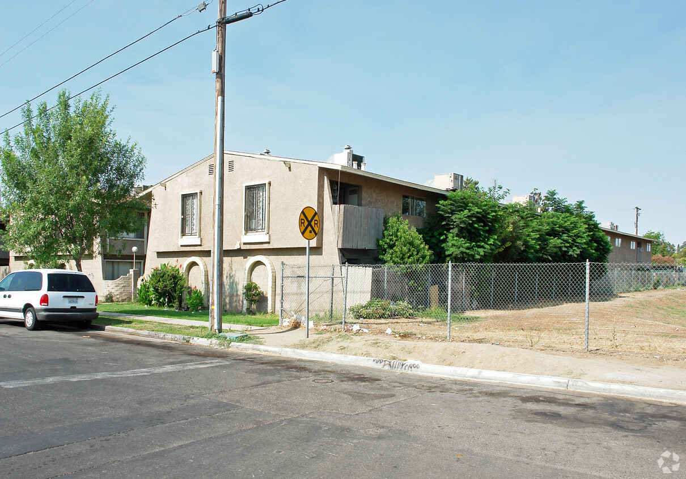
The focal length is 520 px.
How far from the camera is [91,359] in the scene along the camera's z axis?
1032 cm

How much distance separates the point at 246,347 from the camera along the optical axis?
12.6 meters

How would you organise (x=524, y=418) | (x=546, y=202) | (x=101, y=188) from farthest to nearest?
(x=546, y=202) → (x=101, y=188) → (x=524, y=418)

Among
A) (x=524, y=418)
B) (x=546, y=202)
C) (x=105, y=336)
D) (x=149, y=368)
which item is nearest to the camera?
(x=524, y=418)

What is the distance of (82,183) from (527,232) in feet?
69.5

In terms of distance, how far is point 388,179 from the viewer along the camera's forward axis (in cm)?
2039

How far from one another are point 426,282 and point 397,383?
1186 cm

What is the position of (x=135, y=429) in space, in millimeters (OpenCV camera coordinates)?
(-2311, 2115, 5762)

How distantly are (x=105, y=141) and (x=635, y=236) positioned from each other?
47730mm

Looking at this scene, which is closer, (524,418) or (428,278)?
(524,418)

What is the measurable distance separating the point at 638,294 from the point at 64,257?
37077 millimetres

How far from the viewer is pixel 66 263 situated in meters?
22.4

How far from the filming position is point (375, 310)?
57.6 ft

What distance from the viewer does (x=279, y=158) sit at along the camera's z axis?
66.2ft

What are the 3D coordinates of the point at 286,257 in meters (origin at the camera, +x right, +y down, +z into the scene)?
(-2.22, 0.70, 20.39)

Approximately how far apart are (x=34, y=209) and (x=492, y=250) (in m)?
18.5

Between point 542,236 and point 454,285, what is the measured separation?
9.93 metres

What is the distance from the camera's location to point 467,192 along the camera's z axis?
76.4 ft

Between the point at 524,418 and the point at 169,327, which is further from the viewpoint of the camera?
the point at 169,327

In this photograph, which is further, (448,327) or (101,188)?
(101,188)

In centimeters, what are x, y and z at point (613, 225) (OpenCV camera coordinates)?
(2544, -131, 4869)

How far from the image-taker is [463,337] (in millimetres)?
12977

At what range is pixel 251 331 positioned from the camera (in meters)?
14.8
